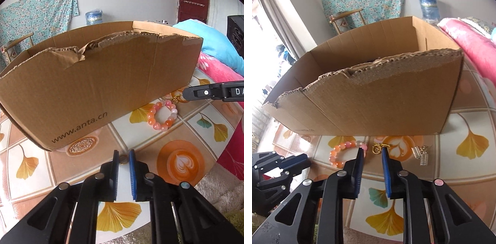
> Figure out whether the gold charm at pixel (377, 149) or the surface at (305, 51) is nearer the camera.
The gold charm at pixel (377, 149)
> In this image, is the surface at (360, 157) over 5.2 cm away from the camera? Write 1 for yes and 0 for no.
1
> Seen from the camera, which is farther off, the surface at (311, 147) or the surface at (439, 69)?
The surface at (311, 147)
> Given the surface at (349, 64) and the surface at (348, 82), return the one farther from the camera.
The surface at (349, 64)
